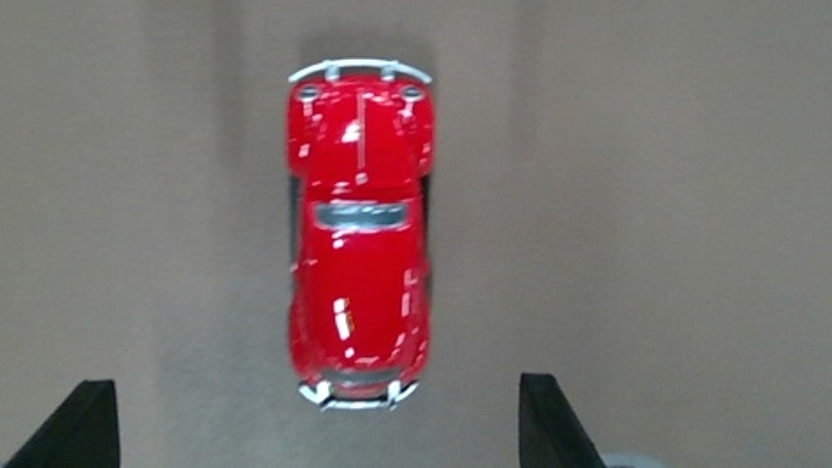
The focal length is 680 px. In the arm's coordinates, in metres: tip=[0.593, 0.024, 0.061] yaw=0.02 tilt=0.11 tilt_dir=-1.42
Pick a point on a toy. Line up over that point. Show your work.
Toy: pixel (357, 237)
Going straight down, the gripper lands at: (328, 323)
Gap right in the image ≈ 0.010 m
Gap up in the image ≈ 0.026 m
Image right, in the arm's axes = (cos(yaw), sin(yaw)) = (cos(0.02), sin(0.02)) = (1.000, 0.020)
Image up, in the arm's axes = (-sin(yaw), cos(yaw)) = (-0.020, 1.000)
Move = gap right * image right + gap up * image up = 0.010 * (1.000, 0.020) + 0.026 * (-0.020, 1.000) = (0.009, 0.026) m
Goal = tip + move = (0.593, 0.024) + (0.009, 0.026) = (0.602, 0.050) m
Length of the move = sqrt(0.009^2 + 0.026^2) = 0.028 m
Lined up before the move (within 0.02 m)? 0.028 >= 0.02, so no
